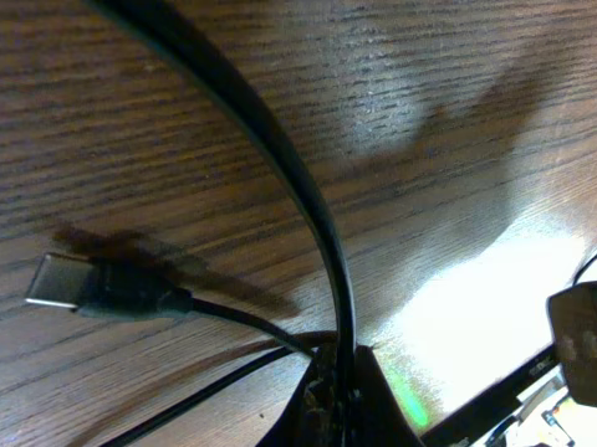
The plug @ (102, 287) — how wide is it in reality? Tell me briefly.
The plug @ (102, 287): about 11 mm.
